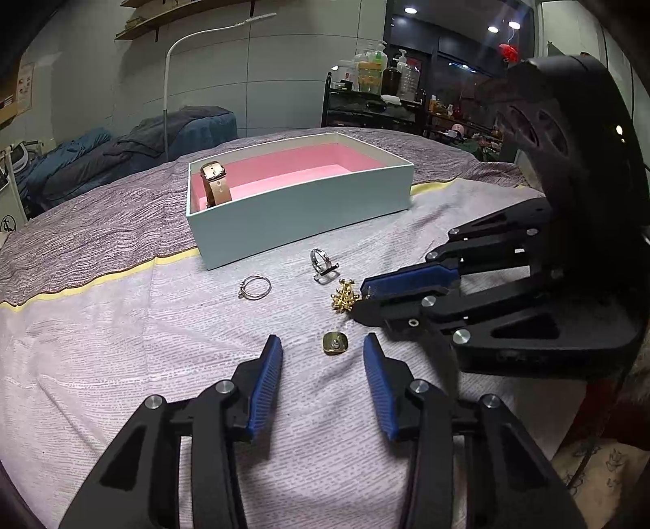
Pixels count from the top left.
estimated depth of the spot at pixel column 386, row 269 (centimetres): 17.3
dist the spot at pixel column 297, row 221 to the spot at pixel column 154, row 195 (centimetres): 25.9
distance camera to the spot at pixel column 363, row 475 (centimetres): 8.0
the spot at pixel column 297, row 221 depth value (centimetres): 19.0
